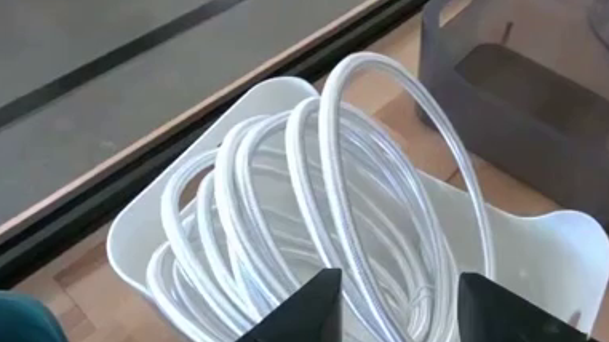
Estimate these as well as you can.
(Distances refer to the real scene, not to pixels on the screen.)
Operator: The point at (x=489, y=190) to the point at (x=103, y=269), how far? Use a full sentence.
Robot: The distance separating the point at (x=489, y=190) and the point at (x=103, y=269) is roughly 0.25 meters.
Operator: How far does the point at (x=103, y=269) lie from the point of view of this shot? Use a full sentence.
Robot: Seen from the camera, the point at (x=103, y=269) lies at a depth of 0.30 meters.
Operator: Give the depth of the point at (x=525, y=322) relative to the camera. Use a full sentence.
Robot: Relative to the camera, the point at (x=525, y=322) sits at a depth of 0.08 meters.
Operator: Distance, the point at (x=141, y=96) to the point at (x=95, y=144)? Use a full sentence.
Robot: Measured point to point, the point at (x=141, y=96) and the point at (x=95, y=144) are 0.23 meters apart.
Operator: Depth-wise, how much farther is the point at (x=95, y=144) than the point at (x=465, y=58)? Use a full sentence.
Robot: The point at (x=95, y=144) sits deeper in the scene than the point at (x=465, y=58), by 1.18 meters.
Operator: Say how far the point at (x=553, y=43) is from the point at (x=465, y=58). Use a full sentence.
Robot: Measured in 3D, the distance from the point at (x=553, y=43) to the point at (x=465, y=58) is 0.09 meters.
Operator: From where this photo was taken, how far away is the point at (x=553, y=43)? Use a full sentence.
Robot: The distance from the camera to the point at (x=553, y=43) is 0.43 meters.
